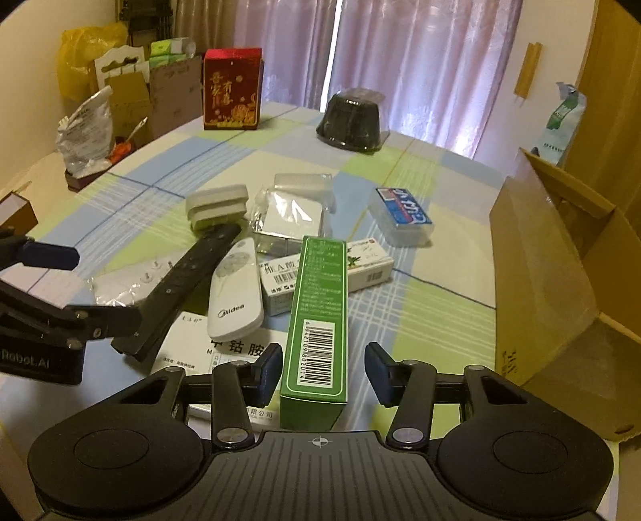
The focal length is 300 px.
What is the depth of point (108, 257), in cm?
26.6
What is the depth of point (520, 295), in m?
0.234
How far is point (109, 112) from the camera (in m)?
0.816
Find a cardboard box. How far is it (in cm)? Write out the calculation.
Position in the image: (315, 366)
Opposite edges: (288, 333), (347, 334)
Span in the image = √((347 − 288)² + (334 − 333)²) = 59 px
Physical span ≈ 2.9 cm
Depth = focal length × physical span ÷ span in the image = 300 × 2.9 ÷ 59 = 14.7 cm
